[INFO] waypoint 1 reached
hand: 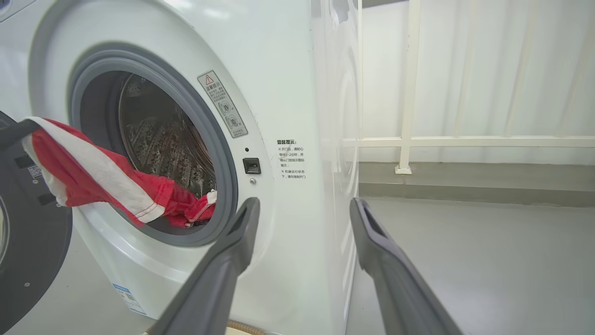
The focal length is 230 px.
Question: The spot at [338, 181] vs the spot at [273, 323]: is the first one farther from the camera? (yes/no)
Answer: No

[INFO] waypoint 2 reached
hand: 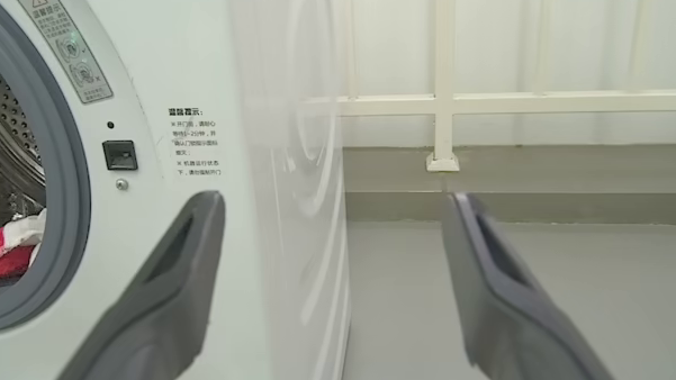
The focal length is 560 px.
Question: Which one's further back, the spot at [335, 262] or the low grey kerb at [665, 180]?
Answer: The low grey kerb at [665, 180]

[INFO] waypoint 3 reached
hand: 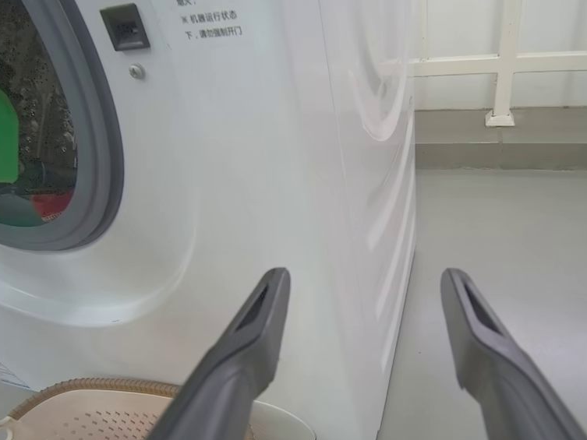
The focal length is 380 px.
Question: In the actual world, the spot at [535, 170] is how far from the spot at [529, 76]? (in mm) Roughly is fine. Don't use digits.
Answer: Two hundred seventy-five millimetres

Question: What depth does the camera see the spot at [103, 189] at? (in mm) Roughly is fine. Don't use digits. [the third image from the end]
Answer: Two hundred sixty-nine millimetres

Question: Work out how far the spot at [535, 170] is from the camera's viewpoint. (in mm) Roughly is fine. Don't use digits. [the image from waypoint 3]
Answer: Eight hundred ninety-nine millimetres

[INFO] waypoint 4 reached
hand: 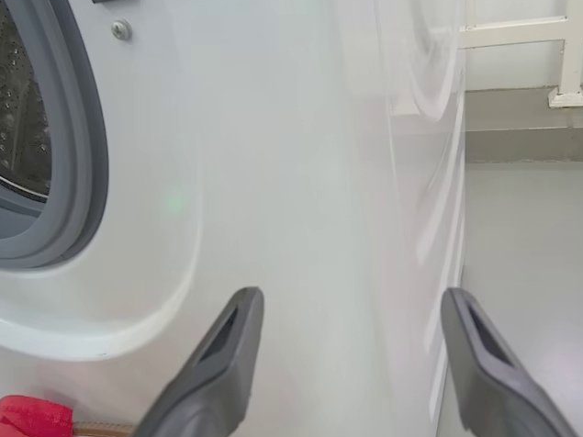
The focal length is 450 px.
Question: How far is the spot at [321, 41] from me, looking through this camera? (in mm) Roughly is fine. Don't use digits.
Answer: One hundred fifty-six millimetres

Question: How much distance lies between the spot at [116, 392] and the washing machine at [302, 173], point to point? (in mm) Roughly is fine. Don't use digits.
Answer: Two hundred eighty-five millimetres

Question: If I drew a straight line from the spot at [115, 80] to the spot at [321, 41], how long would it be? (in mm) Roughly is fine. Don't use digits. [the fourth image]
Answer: One hundred eleven millimetres

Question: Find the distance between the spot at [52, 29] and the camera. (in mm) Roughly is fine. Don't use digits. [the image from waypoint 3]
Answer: Two hundred thirty-four millimetres

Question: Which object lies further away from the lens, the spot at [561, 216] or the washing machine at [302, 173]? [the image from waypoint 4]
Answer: The spot at [561, 216]

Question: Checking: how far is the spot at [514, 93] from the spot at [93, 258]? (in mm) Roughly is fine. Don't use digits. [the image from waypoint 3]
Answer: One thousand ninety-five millimetres

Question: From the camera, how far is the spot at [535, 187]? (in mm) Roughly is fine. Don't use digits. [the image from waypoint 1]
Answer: Eight hundred seventy-eight millimetres

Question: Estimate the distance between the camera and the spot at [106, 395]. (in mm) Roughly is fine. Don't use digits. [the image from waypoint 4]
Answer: Three hundred eighty millimetres

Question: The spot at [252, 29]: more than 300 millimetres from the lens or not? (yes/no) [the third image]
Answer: No

